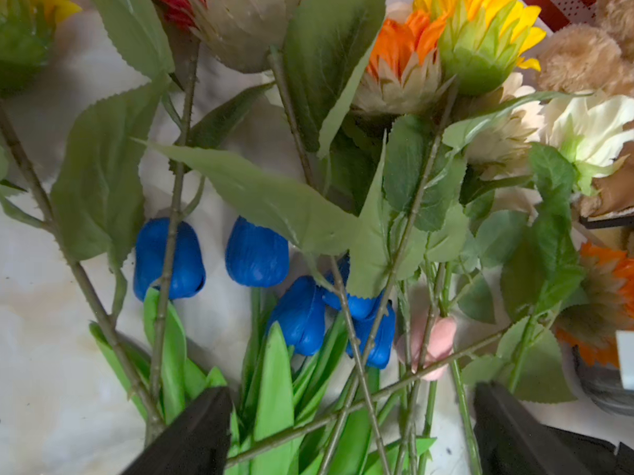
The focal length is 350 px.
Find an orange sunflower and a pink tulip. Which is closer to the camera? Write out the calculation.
Orange sunflower: pixel (619, 287), depth: about 26.7 cm
Pink tulip: pixel (445, 329), depth: about 23.8 cm
Comparison: 23.8 < 26.7
Answer: pink tulip
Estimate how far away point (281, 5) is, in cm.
15.8
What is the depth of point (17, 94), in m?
0.18
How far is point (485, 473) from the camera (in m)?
0.09
